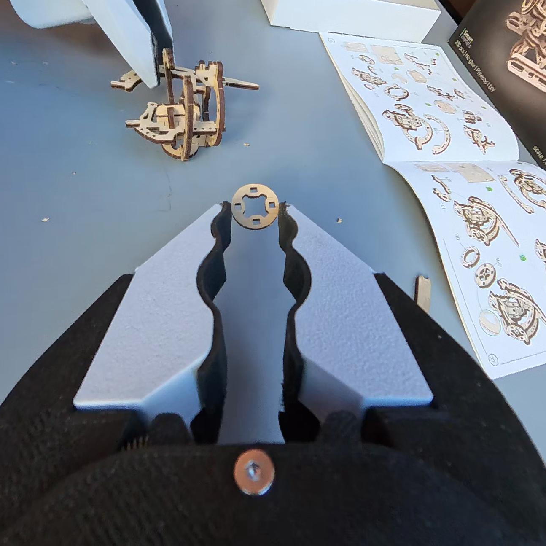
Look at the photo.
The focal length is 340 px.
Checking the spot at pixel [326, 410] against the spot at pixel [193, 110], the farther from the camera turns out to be the spot at pixel [193, 110].
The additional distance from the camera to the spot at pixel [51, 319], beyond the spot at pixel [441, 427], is 0.079 meters.
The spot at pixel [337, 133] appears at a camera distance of 0.243 meters.
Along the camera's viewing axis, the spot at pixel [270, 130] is 0.225 meters out.
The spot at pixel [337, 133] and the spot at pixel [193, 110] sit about 0.118 meters from each other.
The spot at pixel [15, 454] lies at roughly 0.058 meters from the camera.
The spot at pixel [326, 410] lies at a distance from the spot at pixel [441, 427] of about 0.021 meters.
